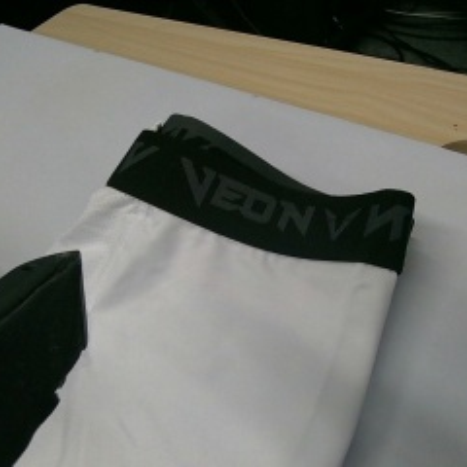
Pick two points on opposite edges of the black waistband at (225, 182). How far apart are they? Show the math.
Actual size ≈ 14.3 cm
Endpoints: (129, 149), (405, 245)
Size in pixels = √((405 - 129)² + (245 - 149)²) = 292 px
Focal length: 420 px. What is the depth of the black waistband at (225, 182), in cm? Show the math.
Distance from the camera = focal length × actual size / size in pixels = 420 × 14.3 / 292 = 20.6 cm
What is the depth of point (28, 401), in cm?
6.6
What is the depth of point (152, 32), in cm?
45.8
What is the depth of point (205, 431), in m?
0.170
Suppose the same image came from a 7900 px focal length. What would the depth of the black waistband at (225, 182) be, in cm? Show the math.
Distance from the camera = focal length × actual size / size in pixels = 7900 × 14.3 / 292 = 386.9 cm
